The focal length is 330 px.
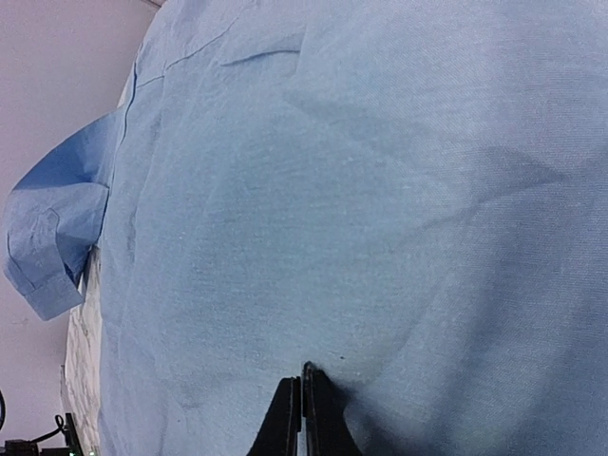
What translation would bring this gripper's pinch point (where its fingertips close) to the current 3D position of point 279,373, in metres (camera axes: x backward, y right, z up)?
(-0.005, -0.006, 0.004)

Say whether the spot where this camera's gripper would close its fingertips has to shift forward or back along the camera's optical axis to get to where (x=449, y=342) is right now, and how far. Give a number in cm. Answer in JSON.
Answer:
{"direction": "back", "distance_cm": 2.7}

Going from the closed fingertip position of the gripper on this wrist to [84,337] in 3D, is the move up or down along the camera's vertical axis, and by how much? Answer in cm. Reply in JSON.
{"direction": "down", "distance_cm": 8.8}

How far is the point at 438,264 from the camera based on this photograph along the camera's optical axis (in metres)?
0.074

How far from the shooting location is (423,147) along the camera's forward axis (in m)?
0.082

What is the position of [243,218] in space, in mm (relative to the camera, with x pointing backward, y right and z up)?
(-126, -20, 3)

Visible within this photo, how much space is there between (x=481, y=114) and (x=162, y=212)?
0.563 feet

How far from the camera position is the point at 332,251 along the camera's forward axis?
0.317 feet

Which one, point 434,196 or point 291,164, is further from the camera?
point 291,164

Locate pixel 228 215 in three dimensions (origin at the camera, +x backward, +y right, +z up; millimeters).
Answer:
(-132, -28, 4)

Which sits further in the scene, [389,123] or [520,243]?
[389,123]

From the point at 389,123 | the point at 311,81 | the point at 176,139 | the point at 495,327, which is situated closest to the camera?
the point at 495,327

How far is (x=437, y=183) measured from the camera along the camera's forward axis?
0.078 m

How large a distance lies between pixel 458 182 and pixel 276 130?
0.235ft

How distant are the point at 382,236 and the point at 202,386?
101mm

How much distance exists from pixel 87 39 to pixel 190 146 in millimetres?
442

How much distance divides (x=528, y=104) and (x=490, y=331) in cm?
5.5

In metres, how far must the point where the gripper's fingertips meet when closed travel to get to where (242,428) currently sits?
0.038

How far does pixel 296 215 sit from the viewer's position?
109 millimetres

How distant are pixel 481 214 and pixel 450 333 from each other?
2.9cm

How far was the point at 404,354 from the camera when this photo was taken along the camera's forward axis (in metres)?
0.073

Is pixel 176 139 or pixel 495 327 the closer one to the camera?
pixel 495 327

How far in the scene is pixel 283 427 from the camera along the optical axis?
0.214 ft

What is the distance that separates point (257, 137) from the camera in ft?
0.417

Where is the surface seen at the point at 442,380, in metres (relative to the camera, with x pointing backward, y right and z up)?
(-0.065, 0.034, -0.036)

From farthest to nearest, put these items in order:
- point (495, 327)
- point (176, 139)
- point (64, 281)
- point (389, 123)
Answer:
point (64, 281) → point (176, 139) → point (389, 123) → point (495, 327)

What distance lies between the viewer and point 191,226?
0.501 ft
